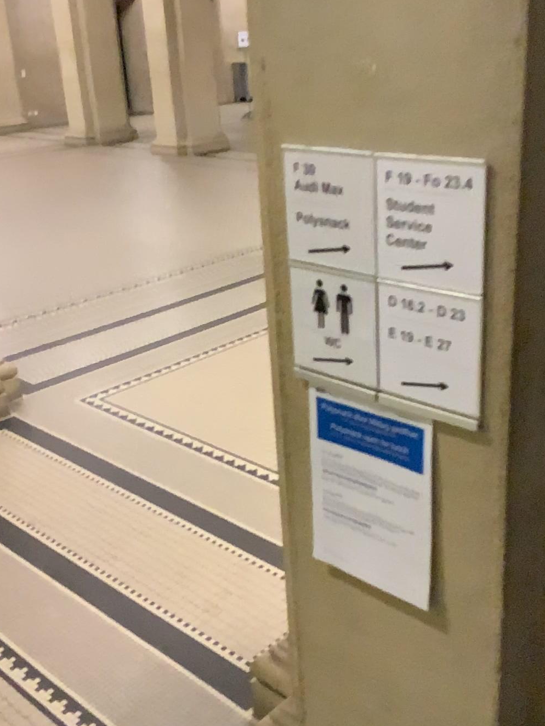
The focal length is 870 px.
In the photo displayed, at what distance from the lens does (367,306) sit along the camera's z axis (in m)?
1.55

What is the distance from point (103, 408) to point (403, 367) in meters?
3.63

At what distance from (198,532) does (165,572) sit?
1.01 ft

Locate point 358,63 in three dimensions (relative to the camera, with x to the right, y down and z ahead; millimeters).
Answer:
(141, -489, 1407)

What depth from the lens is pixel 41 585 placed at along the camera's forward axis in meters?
3.47

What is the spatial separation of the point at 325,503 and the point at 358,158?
0.71 metres

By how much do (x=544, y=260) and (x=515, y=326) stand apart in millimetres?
116

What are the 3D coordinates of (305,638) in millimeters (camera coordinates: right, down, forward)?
(77, 639, 2017)

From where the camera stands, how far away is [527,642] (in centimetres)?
169

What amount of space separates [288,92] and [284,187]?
0.17 meters

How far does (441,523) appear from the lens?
1.59m

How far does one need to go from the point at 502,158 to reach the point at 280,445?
0.92 meters

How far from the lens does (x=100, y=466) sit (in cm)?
434

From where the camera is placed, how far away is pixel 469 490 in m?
1.53

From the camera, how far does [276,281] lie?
179cm

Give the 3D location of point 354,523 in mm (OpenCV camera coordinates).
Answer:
(165, 323, 1742)

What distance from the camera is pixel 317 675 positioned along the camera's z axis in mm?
2025

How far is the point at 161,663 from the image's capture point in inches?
118
